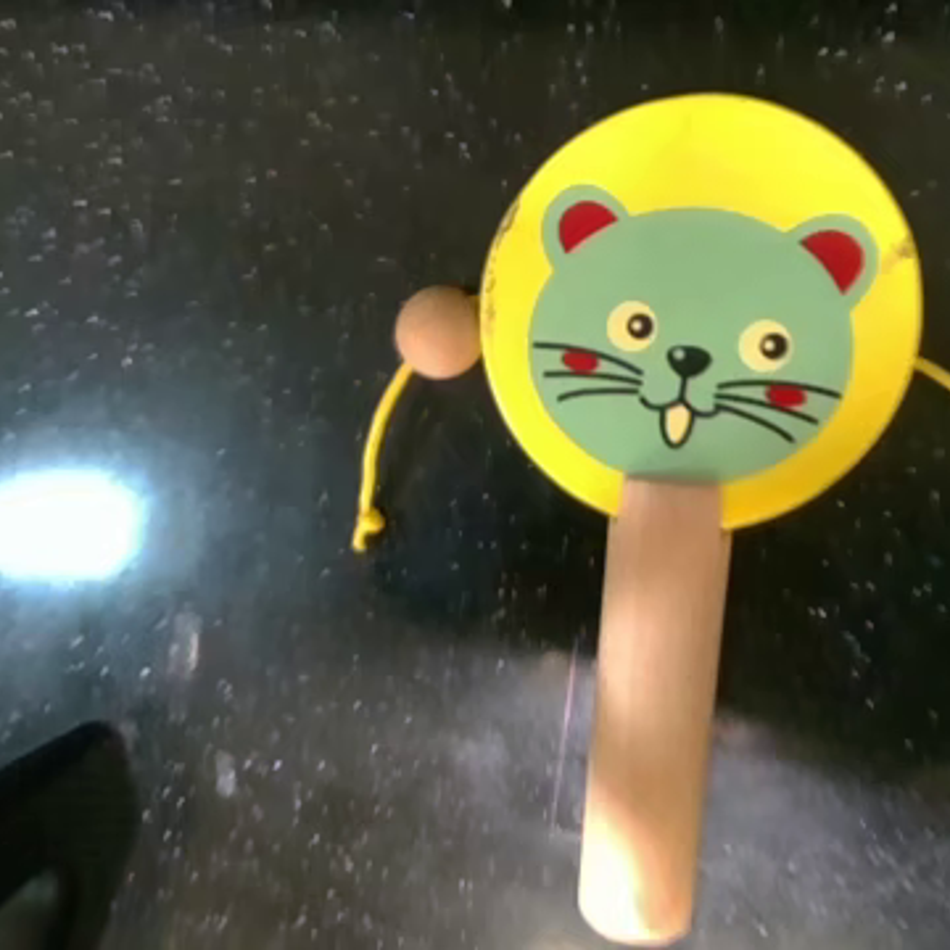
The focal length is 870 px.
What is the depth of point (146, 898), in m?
0.15
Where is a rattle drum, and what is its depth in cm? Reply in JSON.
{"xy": [692, 315], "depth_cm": 9.2}
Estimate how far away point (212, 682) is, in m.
0.14
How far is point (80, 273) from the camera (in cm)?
12.6
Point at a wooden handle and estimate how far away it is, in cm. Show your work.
Pixel: (647, 713)
Edges: (594, 708), (710, 719)
Apparent size = sqrt((710 - 594)^2 + (719 - 708)^2) = 117 px
Actual size: about 1.3 cm
Depth = focal length * actual size / apparent size = 870 * 1.3 / 117 = 9.7 cm
